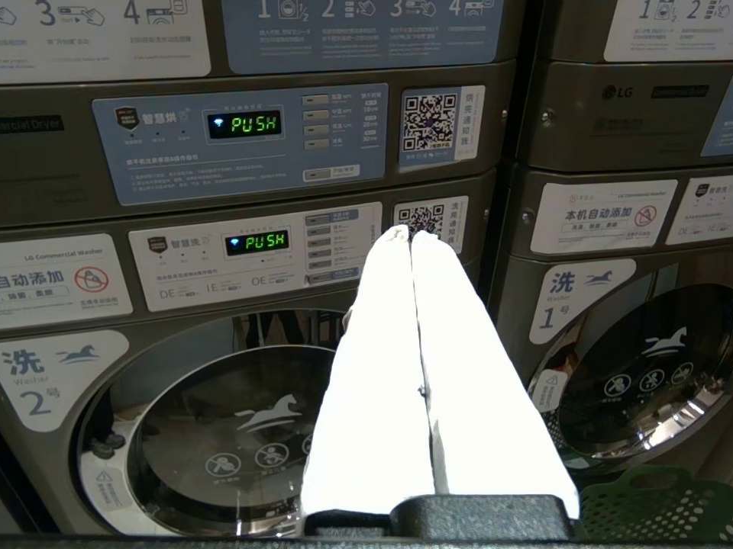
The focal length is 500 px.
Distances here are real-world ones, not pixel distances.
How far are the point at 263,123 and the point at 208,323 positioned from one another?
0.833 ft

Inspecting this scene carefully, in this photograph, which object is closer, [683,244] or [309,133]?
[309,133]

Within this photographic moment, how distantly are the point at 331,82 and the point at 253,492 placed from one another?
66.0 cm

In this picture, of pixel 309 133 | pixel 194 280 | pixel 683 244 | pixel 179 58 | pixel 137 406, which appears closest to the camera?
pixel 179 58

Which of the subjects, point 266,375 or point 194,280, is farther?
point 266,375

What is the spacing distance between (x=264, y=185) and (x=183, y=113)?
0.106m

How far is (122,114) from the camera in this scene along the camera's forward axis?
453 mm

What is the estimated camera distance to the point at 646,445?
39.56 inches

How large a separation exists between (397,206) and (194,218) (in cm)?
23.3

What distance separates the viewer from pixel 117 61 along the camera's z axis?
1.411 ft

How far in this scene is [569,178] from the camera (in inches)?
25.19

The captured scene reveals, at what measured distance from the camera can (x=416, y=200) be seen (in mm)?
610

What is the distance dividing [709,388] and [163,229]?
107.0 cm

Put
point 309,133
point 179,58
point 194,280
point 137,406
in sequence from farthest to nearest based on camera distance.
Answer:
point 137,406
point 194,280
point 309,133
point 179,58

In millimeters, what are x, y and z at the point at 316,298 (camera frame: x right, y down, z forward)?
(-63, 30, 635)

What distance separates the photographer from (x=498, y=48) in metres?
0.542

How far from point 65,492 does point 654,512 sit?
3.485ft

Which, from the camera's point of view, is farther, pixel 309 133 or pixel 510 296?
pixel 510 296

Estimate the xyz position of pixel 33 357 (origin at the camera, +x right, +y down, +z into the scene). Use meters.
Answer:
(-0.383, 0.096, 0.566)

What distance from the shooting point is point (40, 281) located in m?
0.520

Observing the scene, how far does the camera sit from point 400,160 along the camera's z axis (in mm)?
572

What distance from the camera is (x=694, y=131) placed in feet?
2.072

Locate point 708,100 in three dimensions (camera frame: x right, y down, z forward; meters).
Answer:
(0.420, -0.214, 0.610)
